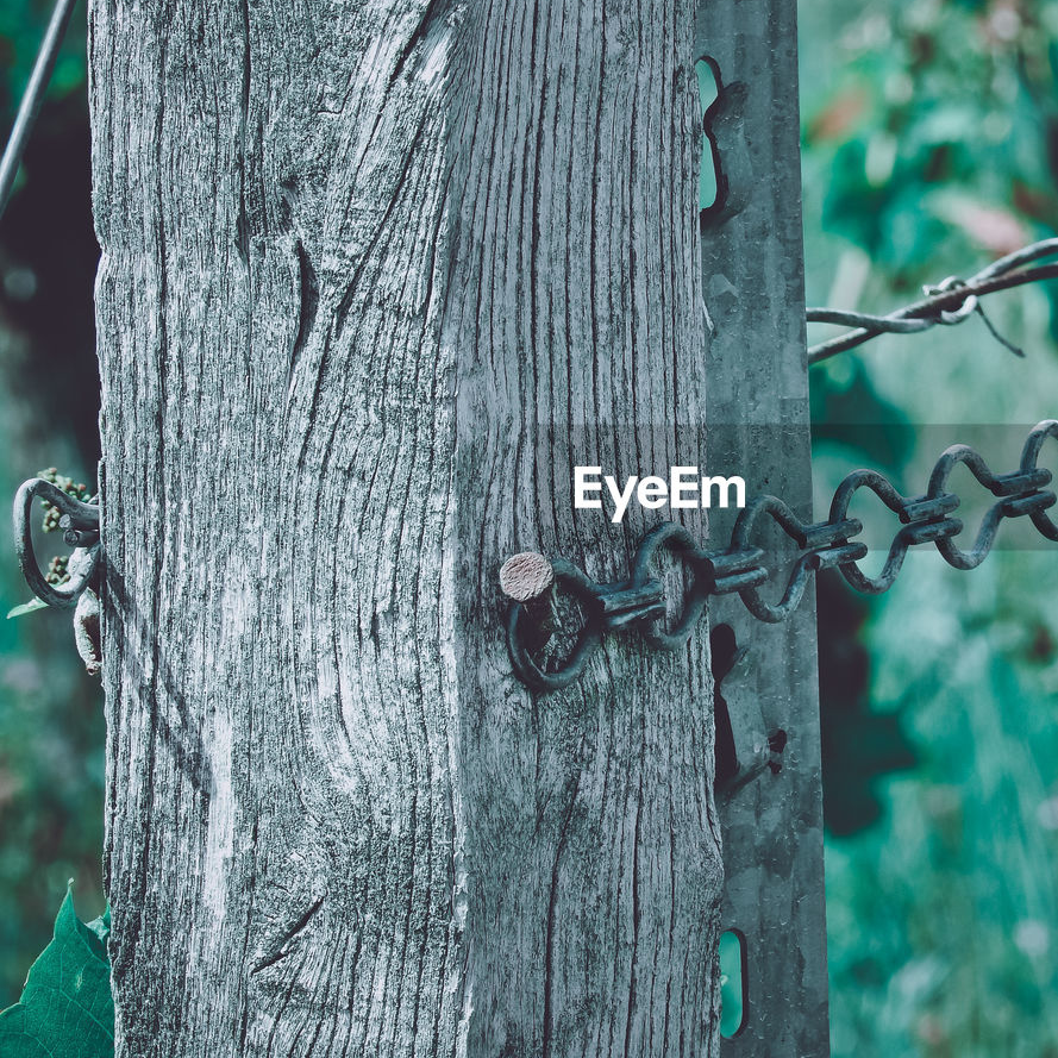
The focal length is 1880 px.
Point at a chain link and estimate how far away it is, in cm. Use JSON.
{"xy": [74, 536], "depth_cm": 28.2}
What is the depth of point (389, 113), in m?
0.248
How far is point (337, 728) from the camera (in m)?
0.253
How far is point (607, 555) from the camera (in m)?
0.263
